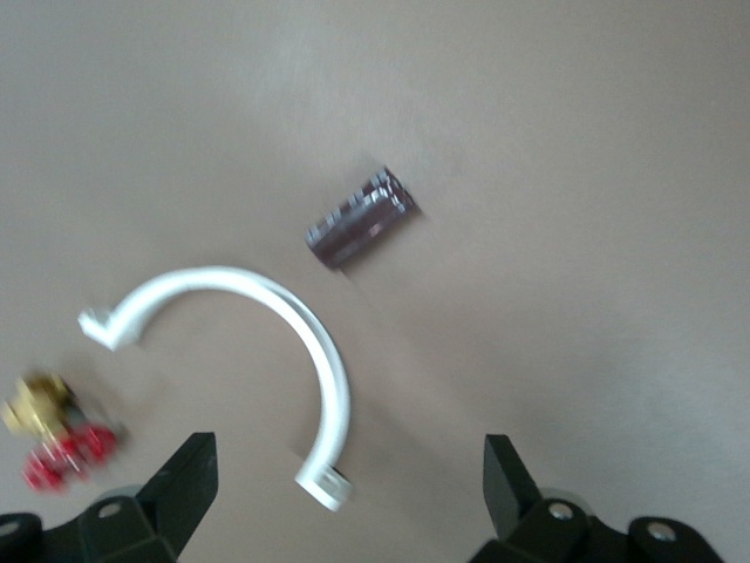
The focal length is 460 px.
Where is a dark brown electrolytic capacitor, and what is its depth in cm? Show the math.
Location: (370, 210)
Edge pixels: (315, 255), (401, 186)
Size in the image = √((401 − 315)² + (255 − 186)²) = 110 px
True size ≈ 6.1 cm
Distance from the camera = focal length × true size / size in the image = 460 × 6.1 / 110 = 25.5 cm
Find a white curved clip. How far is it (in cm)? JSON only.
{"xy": [118, 327], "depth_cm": 28.5}
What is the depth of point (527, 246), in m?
0.263
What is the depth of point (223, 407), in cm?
30.6
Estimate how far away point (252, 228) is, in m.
0.289
